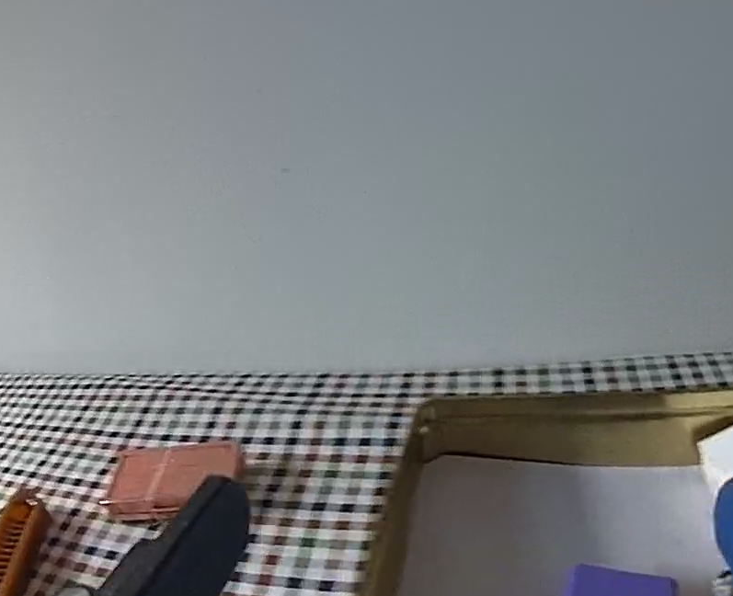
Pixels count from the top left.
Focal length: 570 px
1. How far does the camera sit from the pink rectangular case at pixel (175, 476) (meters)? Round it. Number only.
0.26
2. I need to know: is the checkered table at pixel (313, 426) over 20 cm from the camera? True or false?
true
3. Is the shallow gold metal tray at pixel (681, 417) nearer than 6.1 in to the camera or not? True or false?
false
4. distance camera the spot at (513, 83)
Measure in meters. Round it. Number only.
0.28
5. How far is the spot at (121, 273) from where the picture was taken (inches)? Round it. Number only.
15
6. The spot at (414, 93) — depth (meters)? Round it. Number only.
0.29
